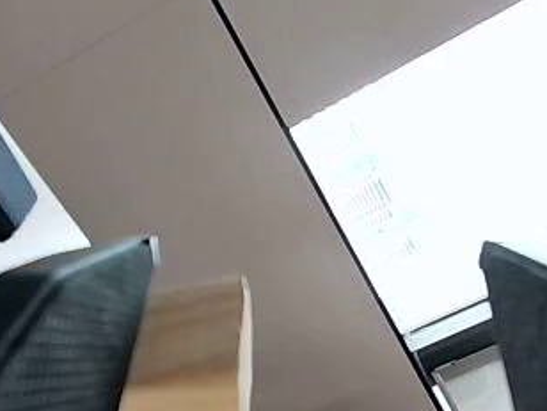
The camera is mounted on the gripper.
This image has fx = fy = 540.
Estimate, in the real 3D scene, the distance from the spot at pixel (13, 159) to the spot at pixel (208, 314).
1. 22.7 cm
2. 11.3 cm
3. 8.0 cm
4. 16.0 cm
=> 4
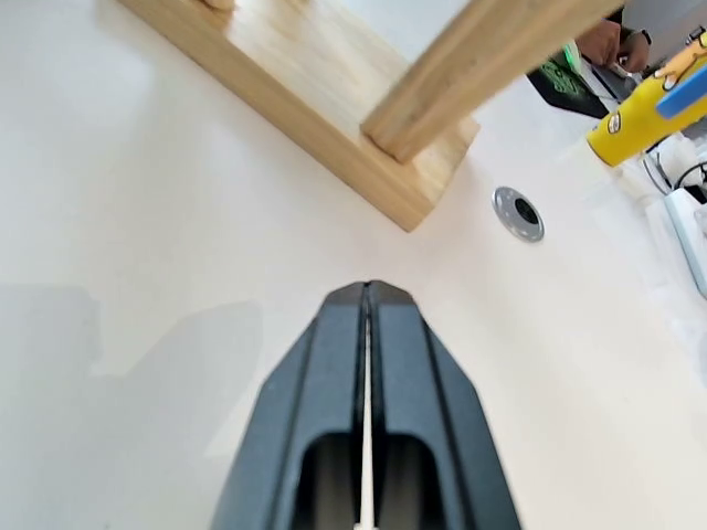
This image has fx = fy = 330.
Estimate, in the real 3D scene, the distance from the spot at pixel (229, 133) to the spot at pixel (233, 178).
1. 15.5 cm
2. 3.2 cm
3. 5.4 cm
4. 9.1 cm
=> 2
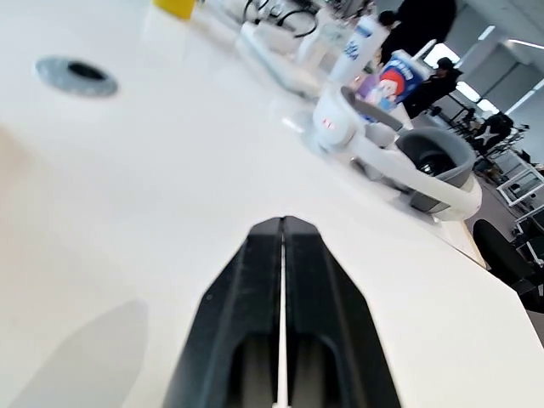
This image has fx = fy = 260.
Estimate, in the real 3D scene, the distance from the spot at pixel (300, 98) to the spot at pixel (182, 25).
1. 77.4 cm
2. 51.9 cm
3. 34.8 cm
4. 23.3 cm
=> 4
